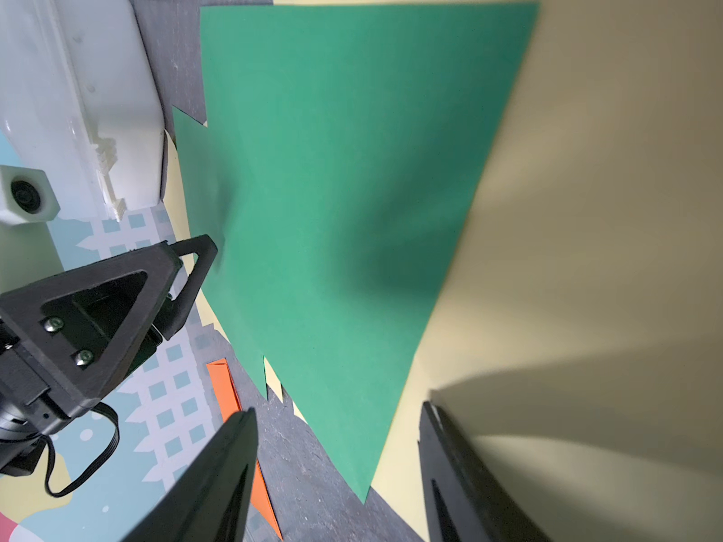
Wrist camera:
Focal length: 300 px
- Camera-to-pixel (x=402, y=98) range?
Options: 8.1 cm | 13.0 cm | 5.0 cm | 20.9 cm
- 8.1 cm
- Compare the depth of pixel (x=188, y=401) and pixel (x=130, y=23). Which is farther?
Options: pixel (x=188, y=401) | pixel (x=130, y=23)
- pixel (x=188, y=401)
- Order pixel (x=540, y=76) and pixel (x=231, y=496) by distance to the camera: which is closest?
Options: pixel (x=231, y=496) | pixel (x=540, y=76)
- pixel (x=540, y=76)
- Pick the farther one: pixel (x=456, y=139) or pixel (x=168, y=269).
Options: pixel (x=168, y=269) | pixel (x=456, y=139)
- pixel (x=168, y=269)
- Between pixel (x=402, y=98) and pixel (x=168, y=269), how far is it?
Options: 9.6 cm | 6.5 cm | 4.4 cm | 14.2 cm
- 14.2 cm
